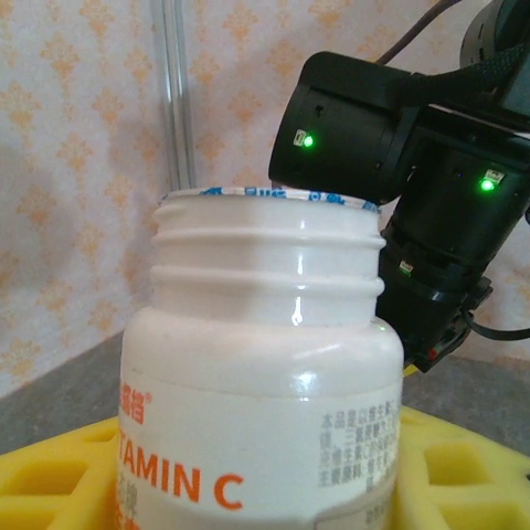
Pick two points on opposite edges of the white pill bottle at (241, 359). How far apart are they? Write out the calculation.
True size ≈ 4.2 cm
Edges: (122, 356), (401, 365)
Size in the image = √((401 - 122)² + (365 - 356)²) = 279 px
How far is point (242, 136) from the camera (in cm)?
71.9
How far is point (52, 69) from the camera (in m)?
0.560
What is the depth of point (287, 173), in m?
0.220
